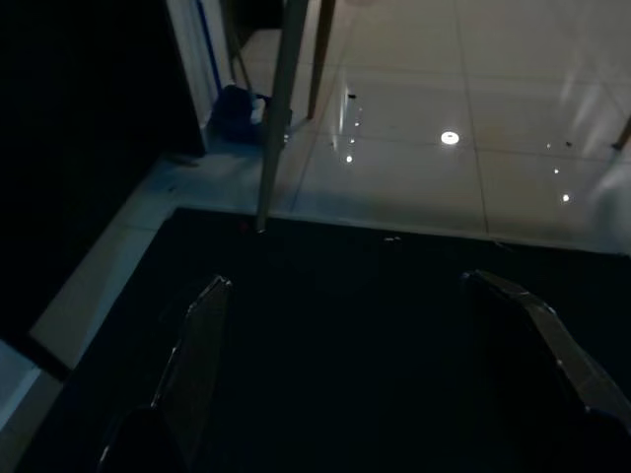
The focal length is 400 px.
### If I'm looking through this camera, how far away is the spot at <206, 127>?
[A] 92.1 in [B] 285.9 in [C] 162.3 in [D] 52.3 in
[D]

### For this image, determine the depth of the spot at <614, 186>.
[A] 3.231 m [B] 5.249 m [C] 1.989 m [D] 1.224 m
[D]

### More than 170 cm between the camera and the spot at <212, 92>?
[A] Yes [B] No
[B]

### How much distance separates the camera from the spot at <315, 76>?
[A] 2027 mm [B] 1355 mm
[B]

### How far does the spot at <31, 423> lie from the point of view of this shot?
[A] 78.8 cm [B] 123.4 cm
[A]

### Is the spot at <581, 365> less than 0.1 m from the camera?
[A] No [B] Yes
[B]

